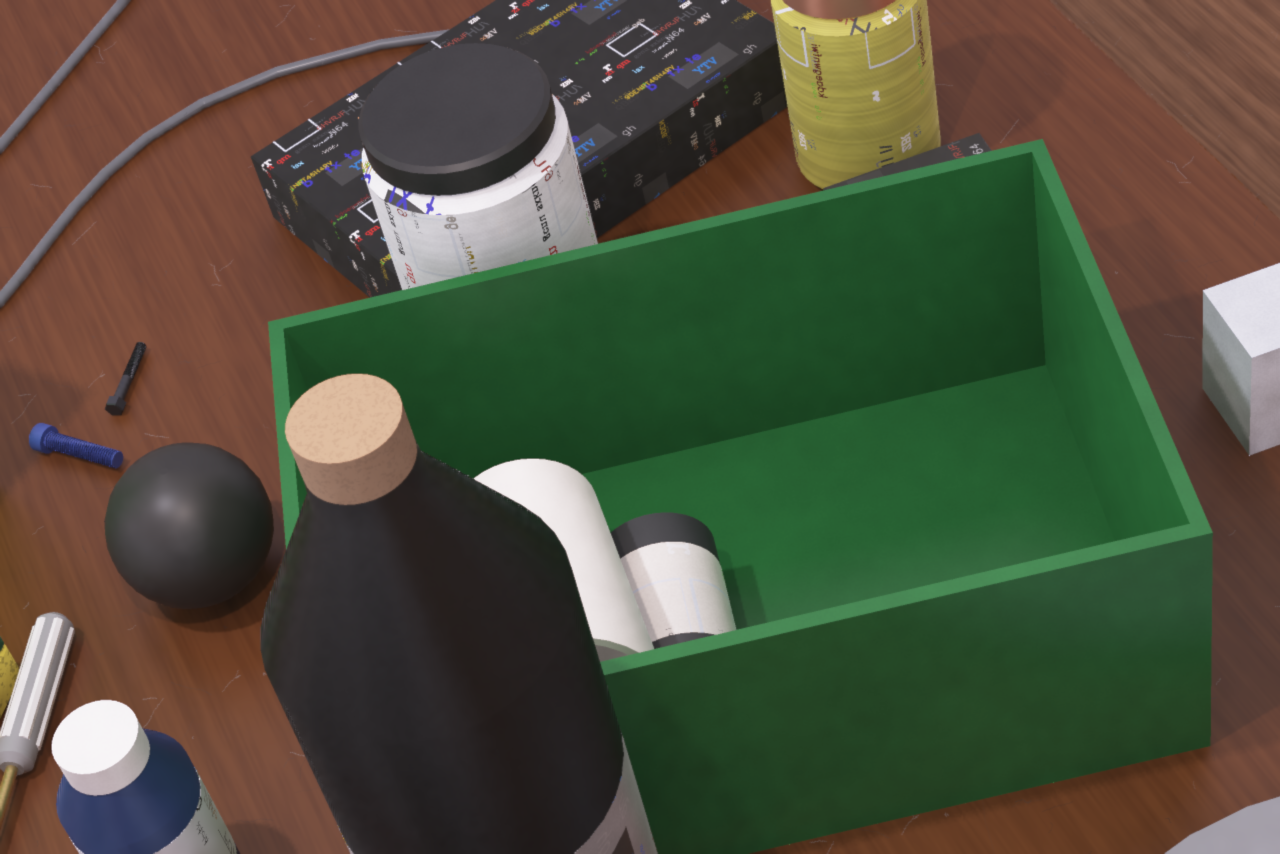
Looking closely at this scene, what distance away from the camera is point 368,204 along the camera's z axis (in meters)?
1.077

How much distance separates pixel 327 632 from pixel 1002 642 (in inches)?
10.42

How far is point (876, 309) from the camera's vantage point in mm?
957

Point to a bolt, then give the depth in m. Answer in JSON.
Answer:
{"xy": [72, 446], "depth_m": 1.050}

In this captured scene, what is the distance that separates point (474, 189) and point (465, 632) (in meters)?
0.323

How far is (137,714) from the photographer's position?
956 mm

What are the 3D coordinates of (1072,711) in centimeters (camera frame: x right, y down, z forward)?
(14.9, 9.8, 83.6)

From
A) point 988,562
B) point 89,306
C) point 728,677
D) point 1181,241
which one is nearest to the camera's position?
point 728,677

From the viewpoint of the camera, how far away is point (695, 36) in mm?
1118

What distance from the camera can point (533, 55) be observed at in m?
1.128

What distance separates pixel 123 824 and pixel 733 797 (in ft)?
0.685

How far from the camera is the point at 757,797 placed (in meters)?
0.843

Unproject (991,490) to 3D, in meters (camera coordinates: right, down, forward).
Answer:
(0.138, 0.025, 0.956)

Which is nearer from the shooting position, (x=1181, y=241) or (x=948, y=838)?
(x=948, y=838)

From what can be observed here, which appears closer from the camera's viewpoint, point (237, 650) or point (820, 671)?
point (820, 671)

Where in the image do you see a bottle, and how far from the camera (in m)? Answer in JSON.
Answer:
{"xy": [438, 652], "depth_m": 0.627}

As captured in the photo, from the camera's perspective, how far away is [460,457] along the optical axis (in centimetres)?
98.0

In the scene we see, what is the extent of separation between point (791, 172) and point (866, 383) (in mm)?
155

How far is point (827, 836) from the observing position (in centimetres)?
86.6
